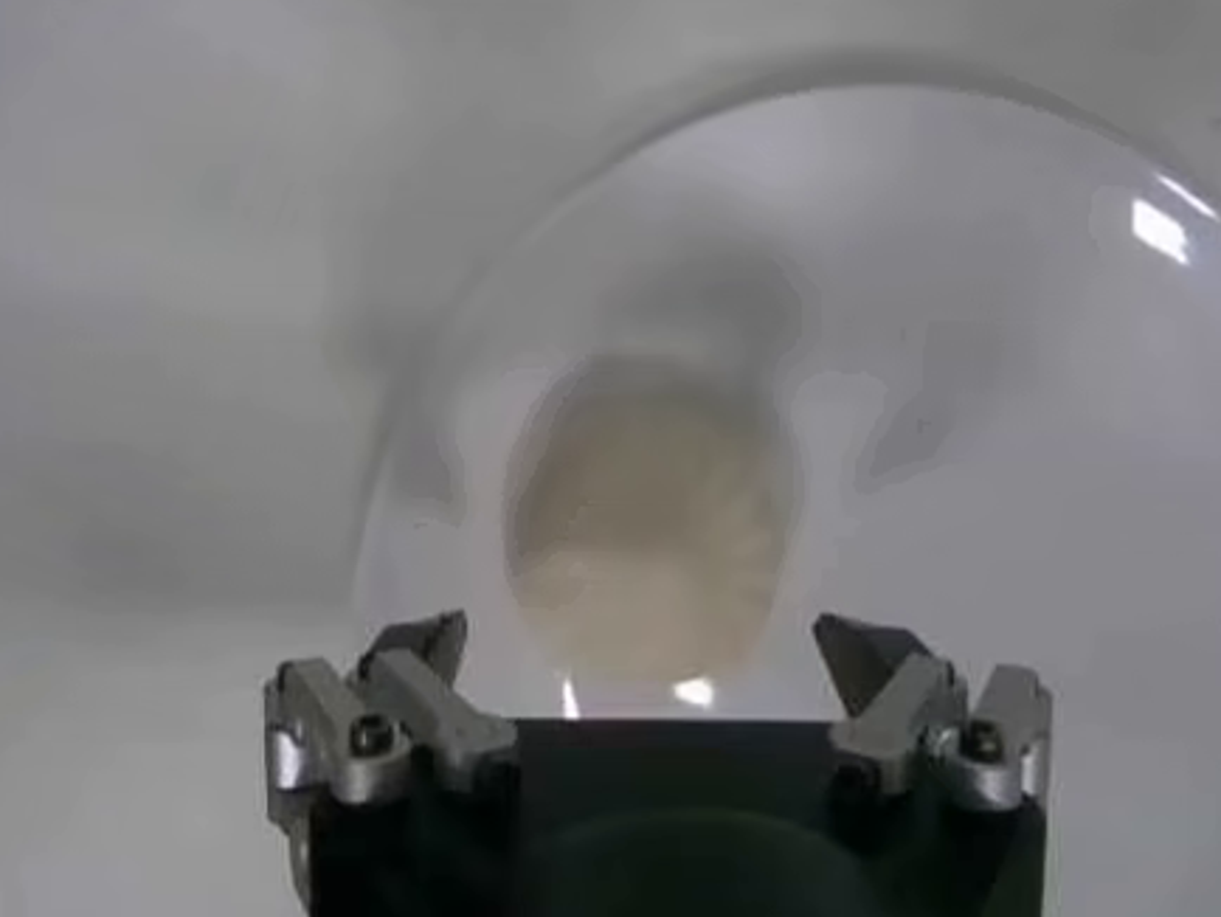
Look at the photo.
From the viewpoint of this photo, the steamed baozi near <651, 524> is 27.9 cm away.
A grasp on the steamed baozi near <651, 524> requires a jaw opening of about 8.2 cm.
